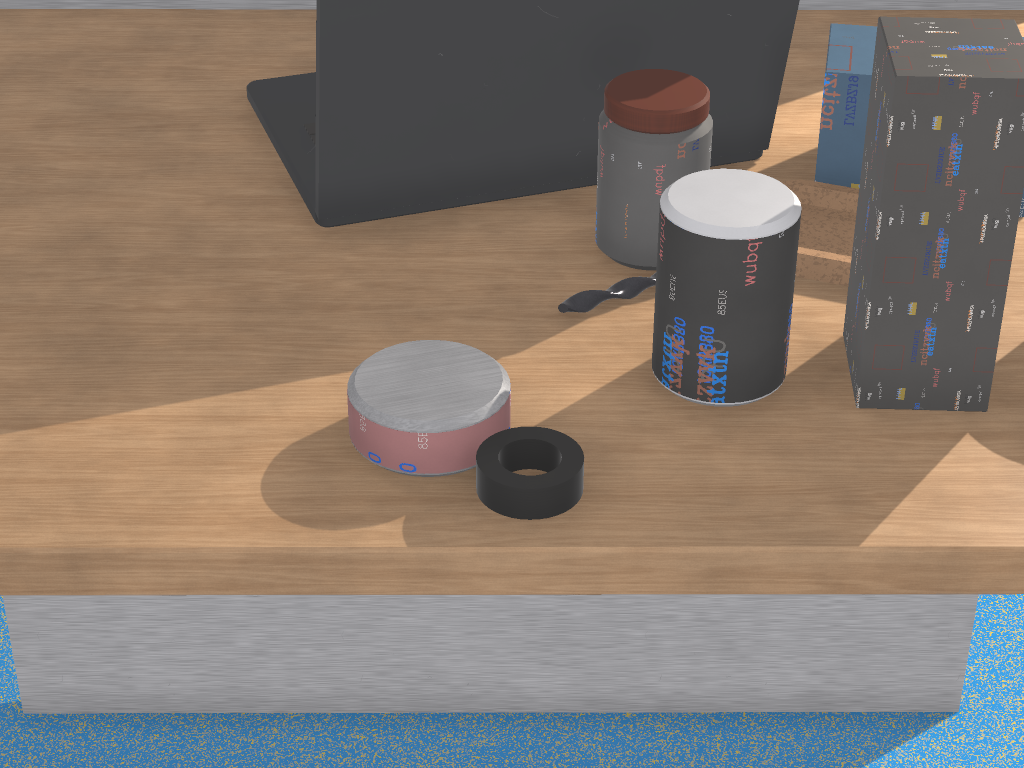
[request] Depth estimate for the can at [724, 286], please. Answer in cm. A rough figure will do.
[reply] 102 centimetres.
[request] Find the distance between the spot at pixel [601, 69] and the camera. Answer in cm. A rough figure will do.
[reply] 121 centimetres.
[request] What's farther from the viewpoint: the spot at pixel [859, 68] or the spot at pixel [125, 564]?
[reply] The spot at pixel [859, 68].
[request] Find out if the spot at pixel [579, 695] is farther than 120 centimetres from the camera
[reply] Yep.
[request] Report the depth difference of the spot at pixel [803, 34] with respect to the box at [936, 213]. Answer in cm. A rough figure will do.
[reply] 49 centimetres.
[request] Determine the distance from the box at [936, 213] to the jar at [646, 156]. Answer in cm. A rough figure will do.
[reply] 20 centimetres.
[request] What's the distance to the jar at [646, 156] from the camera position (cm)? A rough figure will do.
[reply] 114 centimetres.
